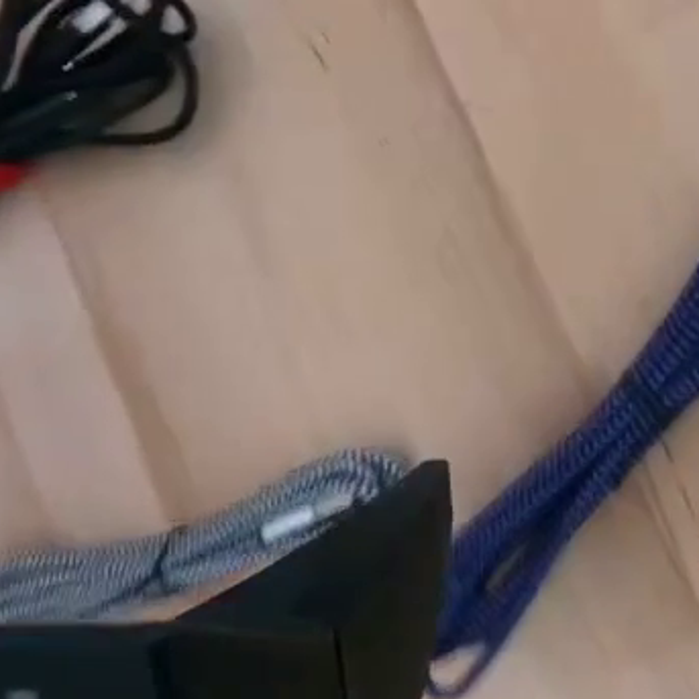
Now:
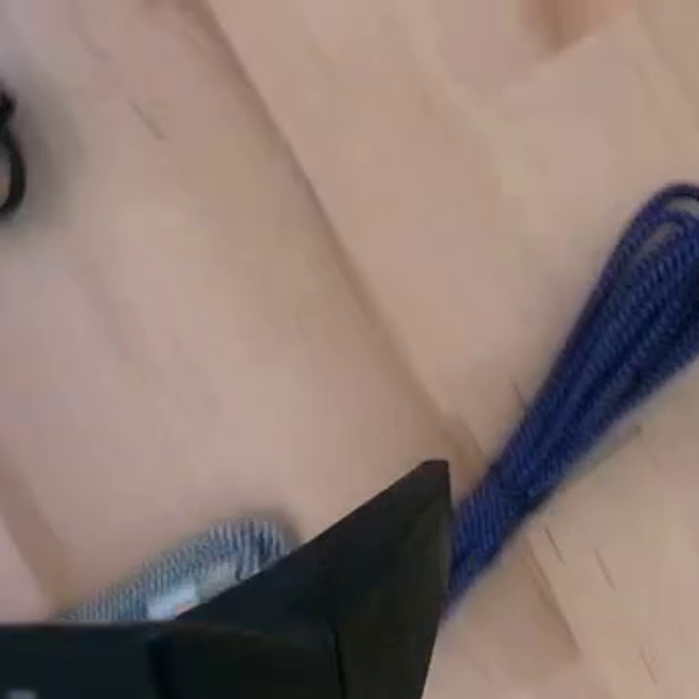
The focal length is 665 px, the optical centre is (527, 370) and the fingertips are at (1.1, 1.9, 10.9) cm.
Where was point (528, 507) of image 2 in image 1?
[661, 425]
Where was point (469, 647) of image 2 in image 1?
[584, 607]
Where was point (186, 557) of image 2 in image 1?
[300, 482]
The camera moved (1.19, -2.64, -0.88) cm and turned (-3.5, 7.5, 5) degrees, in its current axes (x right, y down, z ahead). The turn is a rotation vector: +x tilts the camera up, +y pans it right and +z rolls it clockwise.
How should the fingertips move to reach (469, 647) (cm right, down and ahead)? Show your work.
Same point in image 1: (584, 607)
Lens distortion: small
With the camera's turn undone = (584, 607) rotated by (3.5, -7.5, -5) degrees = (515, 559)
Disparity in y = 559 - 647 = -88 px
Pixels from centre = 559 - 370 = 189 px
Depth = (focal length × move down - pixels from centre × move ahead) / disparity = (665 × (-2.64) - 189 × (-0.88)) / (-88) = (-1755.6 - (-166.32)) / (-88) = -1589.28 / (-88) = 18.1 cm
Right of the camera = (x - centre x) × depth / focal length = (469 - 527) × 18.1 / 665 = -1.6 cm
Down from the camera = (y - centre y) × depth / focal length = (647 - 370) × 18.1 / 665 = 7.5 cm
From the fingertips = (right, down, depth) - fingertips = (-1.6, 7.5, 18.1) - (1.1, 1.9, 10.9) = (-2.7, 5.6, 7.2) cm
Would the fingertips close on that exact spot? no
